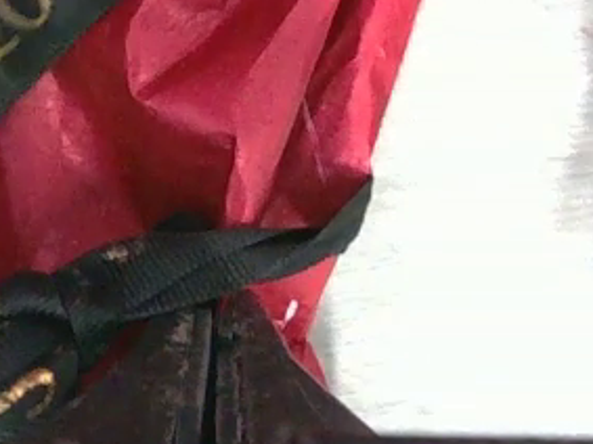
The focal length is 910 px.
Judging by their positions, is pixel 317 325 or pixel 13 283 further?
pixel 317 325

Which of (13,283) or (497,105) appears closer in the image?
(13,283)

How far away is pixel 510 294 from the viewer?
0.203 metres

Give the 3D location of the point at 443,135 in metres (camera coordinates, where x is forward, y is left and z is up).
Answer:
(0.188, -0.030, 0.018)

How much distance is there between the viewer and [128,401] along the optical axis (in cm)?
9.2

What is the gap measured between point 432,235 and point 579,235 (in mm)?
33

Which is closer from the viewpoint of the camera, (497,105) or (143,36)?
(143,36)

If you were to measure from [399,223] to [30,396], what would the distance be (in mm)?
96

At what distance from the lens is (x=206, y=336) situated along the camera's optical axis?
0.379ft

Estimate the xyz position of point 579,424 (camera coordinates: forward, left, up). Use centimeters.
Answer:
(21.7, -6.5, -4.7)

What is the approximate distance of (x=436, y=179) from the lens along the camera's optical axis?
0.626 feet

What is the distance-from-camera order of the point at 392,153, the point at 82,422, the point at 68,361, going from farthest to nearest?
the point at 392,153 > the point at 68,361 > the point at 82,422

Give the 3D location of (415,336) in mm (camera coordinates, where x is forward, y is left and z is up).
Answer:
(201, -26, -25)

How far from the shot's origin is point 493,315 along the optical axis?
0.203 m

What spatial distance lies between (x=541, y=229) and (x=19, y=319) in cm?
12.0

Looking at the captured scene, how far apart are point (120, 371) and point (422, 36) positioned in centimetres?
10.6

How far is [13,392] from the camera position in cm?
11.8

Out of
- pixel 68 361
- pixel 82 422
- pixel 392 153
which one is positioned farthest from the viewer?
pixel 392 153

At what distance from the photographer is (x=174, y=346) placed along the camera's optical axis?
4.36 inches

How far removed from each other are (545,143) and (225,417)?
0.125m

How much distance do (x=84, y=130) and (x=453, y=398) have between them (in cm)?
11.6

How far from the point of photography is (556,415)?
215 mm

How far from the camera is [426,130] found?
18.7cm
